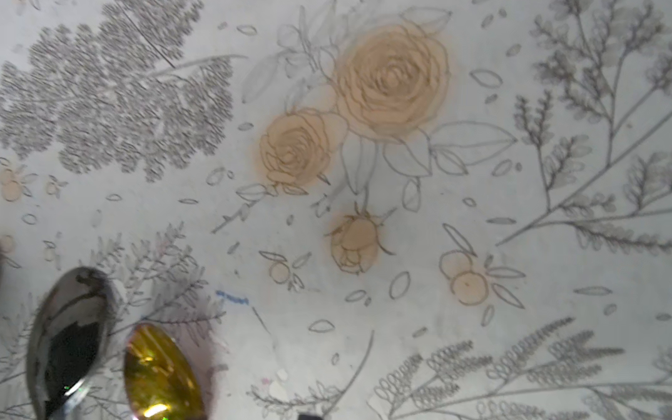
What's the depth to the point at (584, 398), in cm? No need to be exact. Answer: about 14 centimeters
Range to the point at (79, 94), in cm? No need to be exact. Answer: about 17 centimeters
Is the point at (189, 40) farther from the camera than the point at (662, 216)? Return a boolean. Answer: true
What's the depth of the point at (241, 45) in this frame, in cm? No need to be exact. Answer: about 16 centimeters
